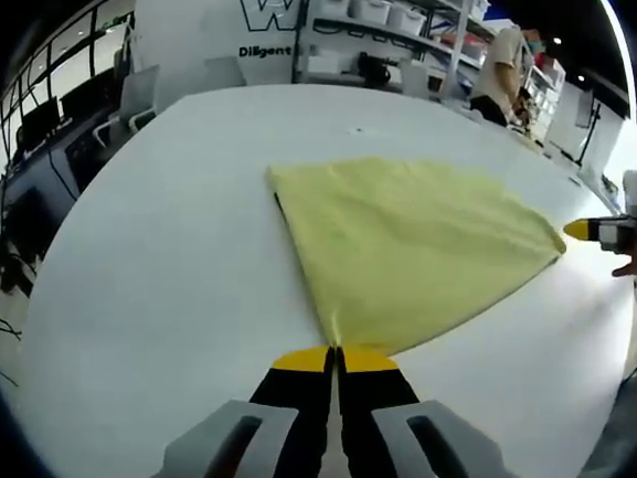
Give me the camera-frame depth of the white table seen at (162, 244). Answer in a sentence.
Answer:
I'd say 0.170m.
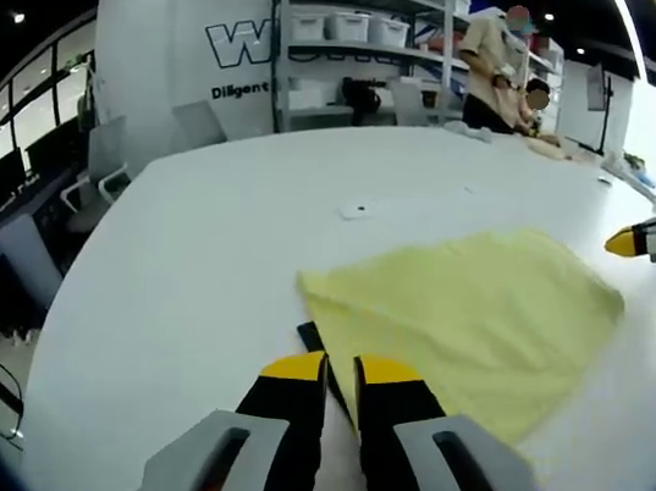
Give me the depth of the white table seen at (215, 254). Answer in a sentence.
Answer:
I'd say 0.284m.
